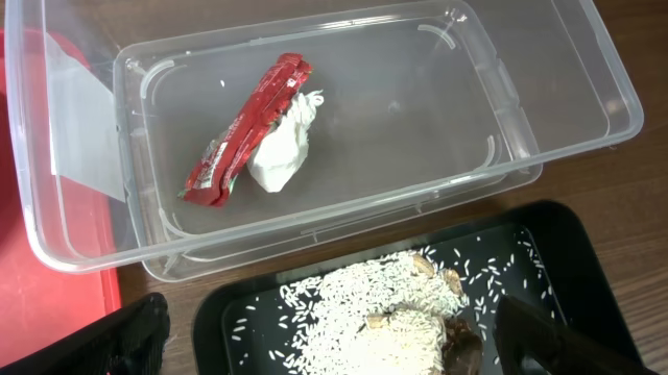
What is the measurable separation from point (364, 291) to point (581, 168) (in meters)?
0.221

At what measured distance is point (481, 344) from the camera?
22.4 centimetres

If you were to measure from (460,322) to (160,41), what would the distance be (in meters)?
0.312

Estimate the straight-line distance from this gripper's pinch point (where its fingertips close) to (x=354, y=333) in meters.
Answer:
0.153

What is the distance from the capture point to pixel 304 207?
0.829ft

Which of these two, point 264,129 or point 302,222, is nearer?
point 302,222

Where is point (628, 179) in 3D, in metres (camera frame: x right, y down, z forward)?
(0.263, -0.006, 0.296)

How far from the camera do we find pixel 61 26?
186mm

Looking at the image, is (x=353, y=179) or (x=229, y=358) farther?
(x=353, y=179)

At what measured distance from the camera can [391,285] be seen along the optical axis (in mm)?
244

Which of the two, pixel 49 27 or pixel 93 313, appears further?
pixel 93 313

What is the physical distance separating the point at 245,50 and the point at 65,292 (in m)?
0.217

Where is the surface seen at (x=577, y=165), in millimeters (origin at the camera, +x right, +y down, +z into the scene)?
(216, -19, 293)

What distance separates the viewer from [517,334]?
83 mm

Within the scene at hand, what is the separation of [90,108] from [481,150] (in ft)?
0.924

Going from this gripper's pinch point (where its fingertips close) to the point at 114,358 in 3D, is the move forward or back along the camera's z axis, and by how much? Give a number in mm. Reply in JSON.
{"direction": "back", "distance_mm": 22}

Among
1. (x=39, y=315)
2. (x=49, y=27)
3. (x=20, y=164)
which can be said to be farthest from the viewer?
(x=39, y=315)

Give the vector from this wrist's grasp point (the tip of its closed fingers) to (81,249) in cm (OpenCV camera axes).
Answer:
(-10.8, -0.7, 5.1)

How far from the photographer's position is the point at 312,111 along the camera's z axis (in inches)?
9.66

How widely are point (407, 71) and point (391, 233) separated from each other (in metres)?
0.144

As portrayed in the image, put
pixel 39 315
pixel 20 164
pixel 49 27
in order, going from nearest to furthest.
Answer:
1. pixel 20 164
2. pixel 49 27
3. pixel 39 315

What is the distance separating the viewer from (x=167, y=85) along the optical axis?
10.35 inches

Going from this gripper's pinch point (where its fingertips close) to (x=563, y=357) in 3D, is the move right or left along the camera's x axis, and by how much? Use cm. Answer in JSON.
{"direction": "right", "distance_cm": 4.7}

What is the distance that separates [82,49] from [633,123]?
1.061ft

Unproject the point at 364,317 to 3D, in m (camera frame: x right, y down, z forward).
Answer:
(0.024, 0.091, 0.235)

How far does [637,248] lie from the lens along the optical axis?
0.279 metres

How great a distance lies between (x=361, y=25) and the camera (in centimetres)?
30.1
